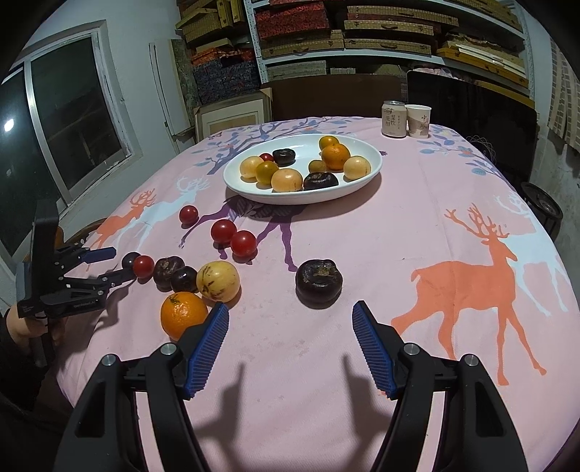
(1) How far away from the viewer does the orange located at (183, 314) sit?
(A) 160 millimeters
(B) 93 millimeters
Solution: A
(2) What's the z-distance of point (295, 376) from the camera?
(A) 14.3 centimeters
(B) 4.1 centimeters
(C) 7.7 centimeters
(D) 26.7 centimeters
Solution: A
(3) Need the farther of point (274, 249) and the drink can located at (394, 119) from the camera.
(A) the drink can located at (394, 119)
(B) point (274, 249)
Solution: A
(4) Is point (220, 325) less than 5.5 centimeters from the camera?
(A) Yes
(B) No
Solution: B
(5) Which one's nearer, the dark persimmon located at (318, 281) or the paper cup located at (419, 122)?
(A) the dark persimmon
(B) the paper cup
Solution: A
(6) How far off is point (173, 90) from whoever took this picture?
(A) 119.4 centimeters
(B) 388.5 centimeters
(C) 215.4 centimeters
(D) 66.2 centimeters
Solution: A
